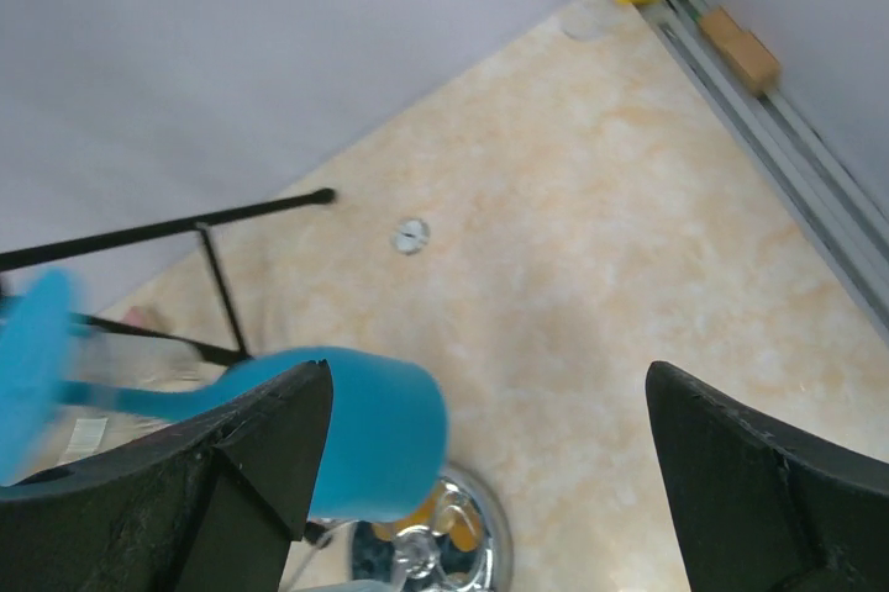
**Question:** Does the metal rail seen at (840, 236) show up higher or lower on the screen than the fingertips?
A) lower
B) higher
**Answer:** B)

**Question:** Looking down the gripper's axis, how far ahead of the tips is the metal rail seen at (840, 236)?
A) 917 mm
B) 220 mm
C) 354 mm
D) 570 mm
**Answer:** B)

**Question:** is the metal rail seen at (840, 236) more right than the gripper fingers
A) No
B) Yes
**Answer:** B)

